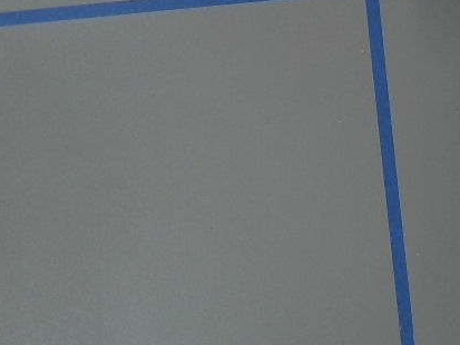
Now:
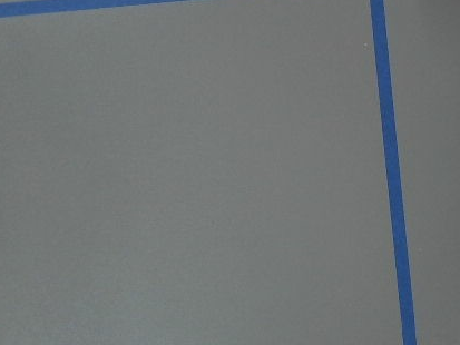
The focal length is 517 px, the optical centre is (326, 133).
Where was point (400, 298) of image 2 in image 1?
[398, 303]
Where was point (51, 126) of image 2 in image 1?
[51, 133]
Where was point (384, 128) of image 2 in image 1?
[381, 134]
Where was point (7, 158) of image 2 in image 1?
[7, 166]
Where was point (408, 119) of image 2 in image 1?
[404, 125]
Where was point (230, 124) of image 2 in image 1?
[228, 130]
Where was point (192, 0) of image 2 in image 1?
[190, 8]
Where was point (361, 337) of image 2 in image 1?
[359, 342]
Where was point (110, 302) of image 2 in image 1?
[110, 308]
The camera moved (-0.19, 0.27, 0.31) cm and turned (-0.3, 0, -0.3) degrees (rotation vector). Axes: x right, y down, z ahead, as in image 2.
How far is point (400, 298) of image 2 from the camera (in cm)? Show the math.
In image 1: (398, 303)
Lens distortion: small
Without the rotation = (398, 303) rotated by (0.3, 0, 0.3) degrees = (397, 300)
Parallax in x = 397 - 400 = -3 px, too small to triangulate
Estimated depth ~ 38.4 cm
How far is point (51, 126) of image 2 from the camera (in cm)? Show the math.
In image 1: (51, 133)
Lens distortion: small
Without the rotation = (51, 133) rotated by (0.3, 0, 0.3) degrees = (51, 129)
Parallax in y = 129 - 126 = 3 px, too small to triangulate
Estimated depth ~ 37.4 cm
